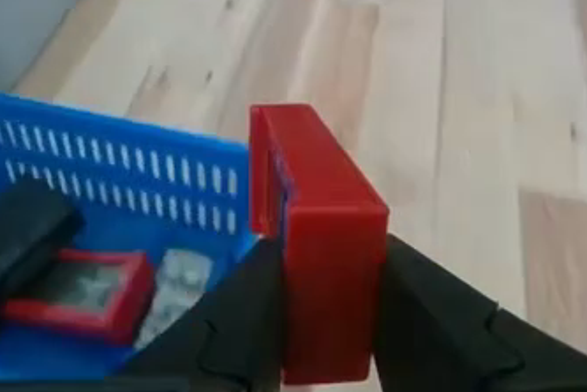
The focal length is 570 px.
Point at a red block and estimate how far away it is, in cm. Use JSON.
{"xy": [314, 195], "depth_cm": 9.4}
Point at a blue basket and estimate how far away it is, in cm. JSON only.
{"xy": [157, 180], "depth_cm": 25.3}
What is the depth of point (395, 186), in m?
0.300
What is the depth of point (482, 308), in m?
0.075
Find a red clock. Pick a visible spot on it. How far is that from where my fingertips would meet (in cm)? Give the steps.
Where the fingertips would meet: pixel (330, 263), depth ≈ 11.0 cm
Red clock: pixel (87, 299), depth ≈ 22.7 cm
Ahead = object depth - fingertip depth = 22.7 - 11.0 = 11.7 cm
Right of the fingertips ≈ -8.6 cm
Down from the fingertips ≈ 3.5 cm
Distance = sqrt(ahead^2 + right^2 + down^2) = sqrt(11.7^2 + (-8.6)^2 + 3.5^2) = 14.9 cm
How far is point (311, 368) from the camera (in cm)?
9.5
